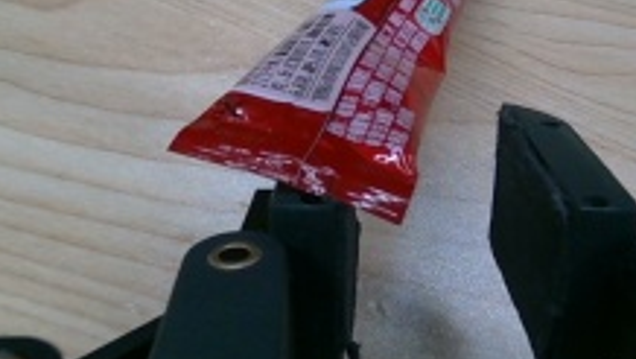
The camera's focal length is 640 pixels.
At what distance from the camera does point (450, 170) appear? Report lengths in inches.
5.6

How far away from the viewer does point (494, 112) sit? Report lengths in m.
0.149

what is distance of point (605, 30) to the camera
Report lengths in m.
0.162

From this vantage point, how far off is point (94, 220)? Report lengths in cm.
13.7

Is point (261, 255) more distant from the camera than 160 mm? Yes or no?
No.

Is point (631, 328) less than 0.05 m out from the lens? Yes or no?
No.

